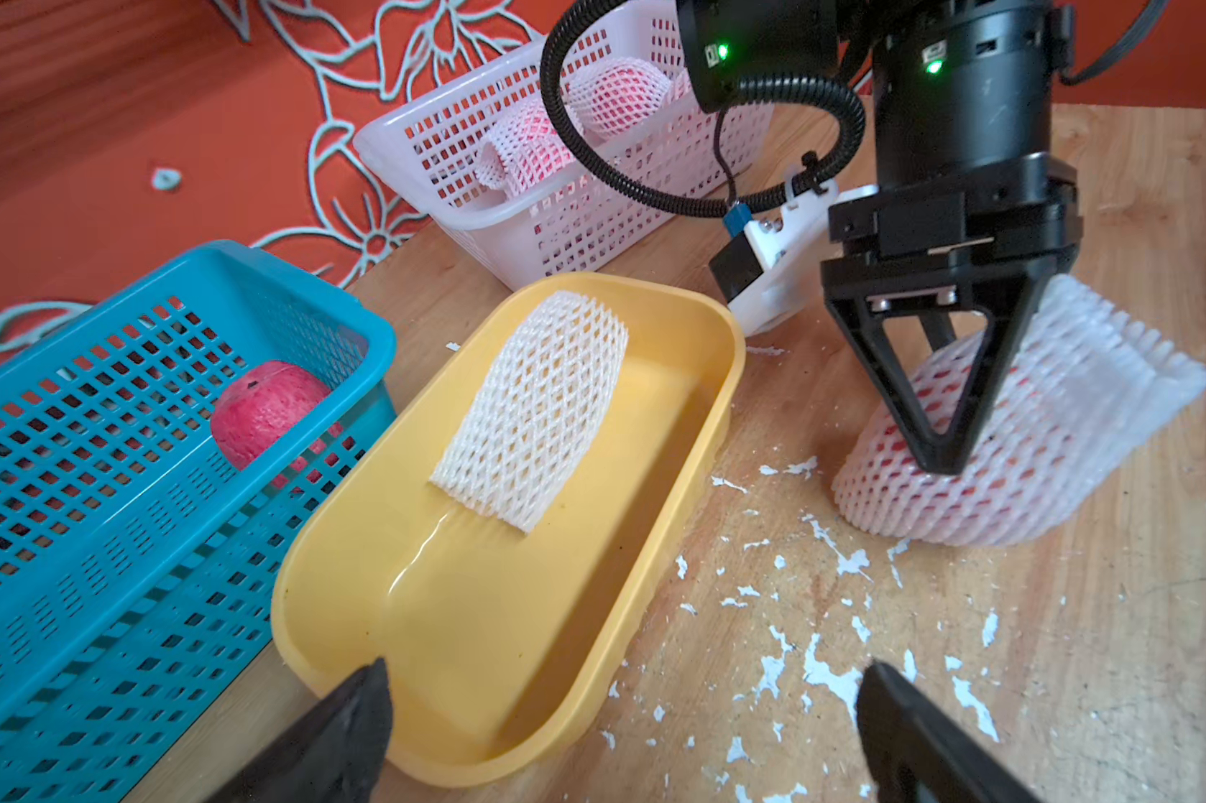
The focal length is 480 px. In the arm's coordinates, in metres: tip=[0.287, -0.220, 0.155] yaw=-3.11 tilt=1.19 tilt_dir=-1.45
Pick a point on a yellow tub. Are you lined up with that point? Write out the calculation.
Yellow tub: at (498, 618)
Spot straight below the gripper: (697, 778)
Gap right in the image ≈ -0.096 m
Gap up in the image ≈ 0.066 m
Image right, in the arm's axes = (cos(yaw), sin(yaw)) = (cos(-3.11), sin(-3.11)) = (-1.000, -0.032)
Image up, in the arm's axes = (-sin(yaw), cos(yaw)) = (0.032, -1.000)
Move = gap right × image right + gap up × image up = -0.096 × (-1.000, -0.032) + 0.066 × (0.032, -1.000) = (0.098, -0.063) m
Goal = tip + move = (0.287, -0.220) + (0.098, -0.063) = (0.385, -0.283) m
Length of the move = √(0.098² + (-0.063)²) = 0.117 m
Lined up (within 0.02 m)? 0.117 ≥ 0.02, so no
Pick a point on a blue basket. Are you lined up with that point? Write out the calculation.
Blue basket: at (106, 546)
Spot straight below the gripper: (697, 778)
Gap right in the image ≈ -0.401 m
Gap up in the image ≈ 0.132 m
Image right, in the arm's axes = (cos(yaw), sin(yaw)) = (cos(-3.11), sin(-3.11)) = (-1.000, -0.032)
Image up, in the arm's axes = (-sin(yaw), cos(yaw)) = (0.032, -1.000)
Move = gap right × image right + gap up × image up = -0.401 × (-1.000, -0.032) + 0.132 × (0.032, -1.000) = (0.405, -0.119) m
Goal = tip + move = (0.287, -0.220) + (0.405, -0.119) = (0.692, -0.339) m
Length of the move = √(0.405² + (-0.119)²) = 0.422 m
Lined up (within 0.02 m)? 0.422 ≥ 0.02, so no
